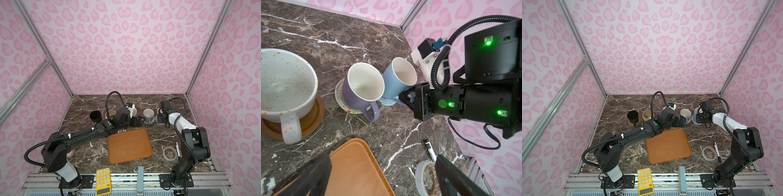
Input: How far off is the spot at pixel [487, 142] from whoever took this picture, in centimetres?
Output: 50.7 cm.
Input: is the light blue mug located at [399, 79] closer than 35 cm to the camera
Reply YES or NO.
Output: YES.
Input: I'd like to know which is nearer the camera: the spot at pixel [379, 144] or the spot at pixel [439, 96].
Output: The spot at pixel [439, 96].
